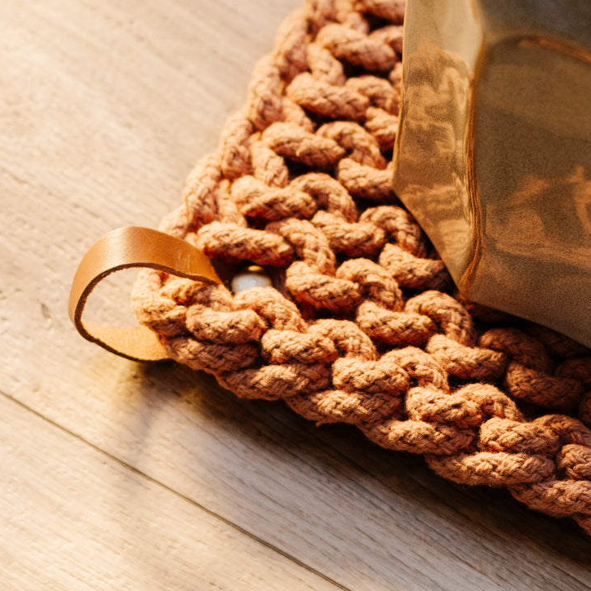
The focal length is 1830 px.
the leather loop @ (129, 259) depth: 49 centimetres
